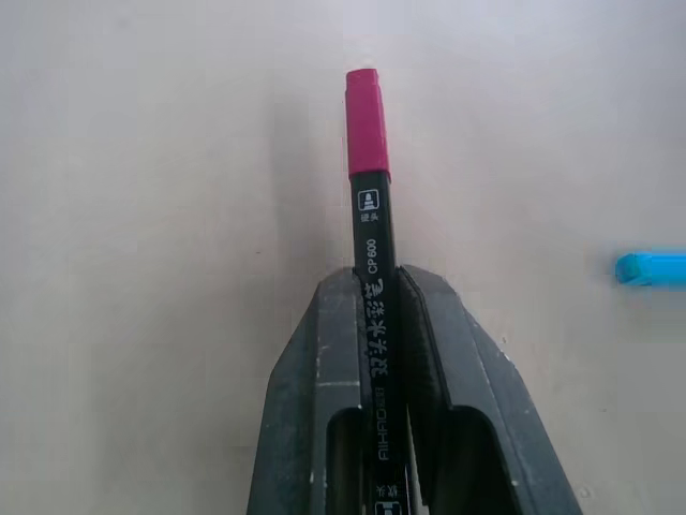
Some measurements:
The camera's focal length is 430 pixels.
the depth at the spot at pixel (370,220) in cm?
9.6 cm
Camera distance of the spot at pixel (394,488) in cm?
7.7 cm
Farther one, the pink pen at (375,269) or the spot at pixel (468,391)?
The pink pen at (375,269)
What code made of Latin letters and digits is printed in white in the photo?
CP600
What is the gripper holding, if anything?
It is holding a dark marker pen with a pink cap.
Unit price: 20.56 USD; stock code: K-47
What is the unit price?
The unit price is 20.56 USD.
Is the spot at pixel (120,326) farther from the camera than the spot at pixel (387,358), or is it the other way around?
The spot at pixel (120,326)
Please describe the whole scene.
A dark gripper holds a black marker with a pink cap and white printing over a plain, pale surface. At the right edge, part of a bright blue object, possibly a pen cap, is in view. The rest of the surface is mostly empty.
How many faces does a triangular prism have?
Five faces
